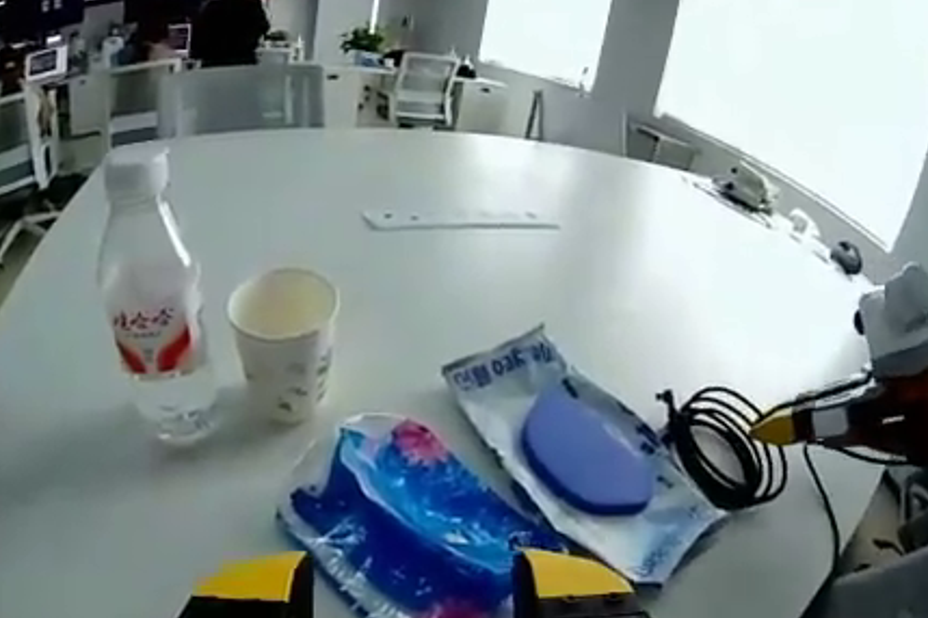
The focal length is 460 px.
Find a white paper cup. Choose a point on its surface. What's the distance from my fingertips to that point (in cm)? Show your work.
Where the fingertips would meet: pixel (405, 533), depth ≈ 12.4 cm
White paper cup: pixel (282, 312), depth ≈ 29.1 cm
Ahead = object depth - fingertip depth = 29.1 - 12.4 = 16.7 cm
Right of the fingertips ≈ -8.4 cm
Down from the fingertips ≈ -8.0 cm
Total distance = √(ahead² + right² + down²) = √(16.7² + (-8.4)² + (-8.0)²) = 20.3 cm
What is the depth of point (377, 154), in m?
0.83
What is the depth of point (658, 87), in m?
2.28
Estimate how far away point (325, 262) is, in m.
0.46
